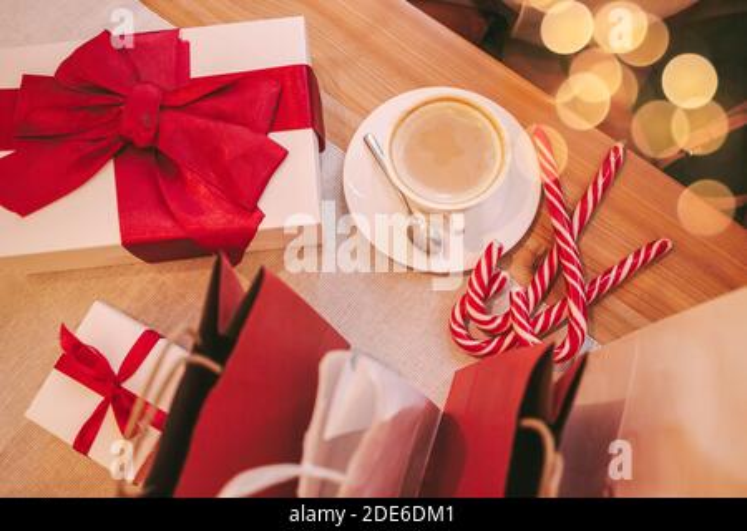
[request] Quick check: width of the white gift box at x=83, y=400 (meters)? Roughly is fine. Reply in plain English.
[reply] Probably around 0.09 m.
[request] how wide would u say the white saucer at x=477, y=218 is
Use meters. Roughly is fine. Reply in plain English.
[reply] 0.15 m, roughly.
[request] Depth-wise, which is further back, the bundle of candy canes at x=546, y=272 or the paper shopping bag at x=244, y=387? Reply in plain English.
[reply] I'd go with the bundle of candy canes.
